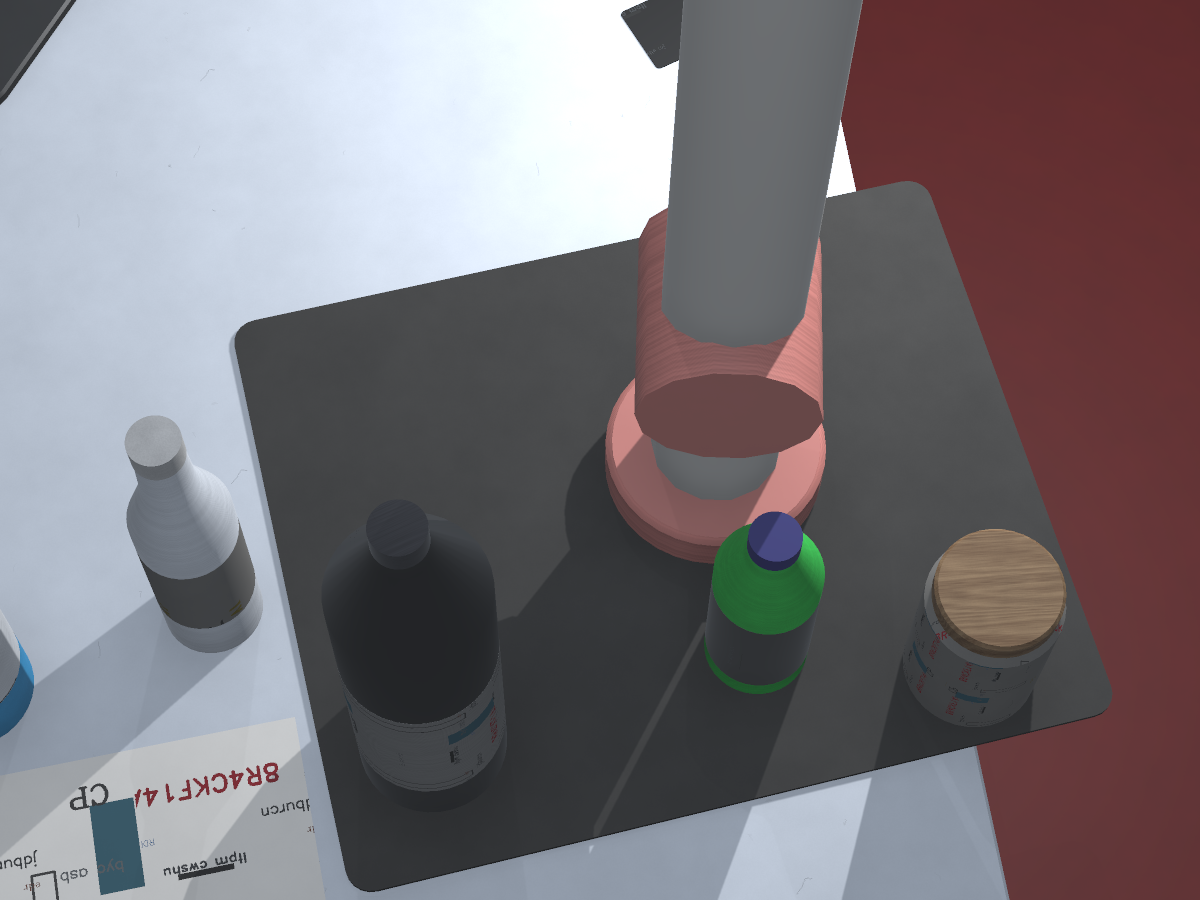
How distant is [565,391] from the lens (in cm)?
152.0

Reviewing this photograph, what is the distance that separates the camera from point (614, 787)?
1.405 meters

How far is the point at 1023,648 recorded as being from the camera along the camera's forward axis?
1.314m

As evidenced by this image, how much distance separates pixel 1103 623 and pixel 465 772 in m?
0.984

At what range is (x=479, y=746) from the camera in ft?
4.365

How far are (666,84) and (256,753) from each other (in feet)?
1.776

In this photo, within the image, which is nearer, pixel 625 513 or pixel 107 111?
pixel 625 513

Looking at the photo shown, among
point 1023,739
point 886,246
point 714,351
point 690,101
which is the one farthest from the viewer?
point 1023,739

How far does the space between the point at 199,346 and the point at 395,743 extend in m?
0.364

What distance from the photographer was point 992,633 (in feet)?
4.316

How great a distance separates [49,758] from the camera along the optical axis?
4.636 ft

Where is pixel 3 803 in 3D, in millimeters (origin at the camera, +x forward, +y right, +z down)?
(1401, -351, 208)

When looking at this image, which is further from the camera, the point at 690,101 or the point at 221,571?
the point at 221,571

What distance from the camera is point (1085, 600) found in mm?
2184

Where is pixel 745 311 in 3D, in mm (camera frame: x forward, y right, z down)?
(1238, 76, -72)

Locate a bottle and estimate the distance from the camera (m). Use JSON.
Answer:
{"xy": [763, 604], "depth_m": 1.322}

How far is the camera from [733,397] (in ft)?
4.229

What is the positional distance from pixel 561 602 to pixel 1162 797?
85.7 cm
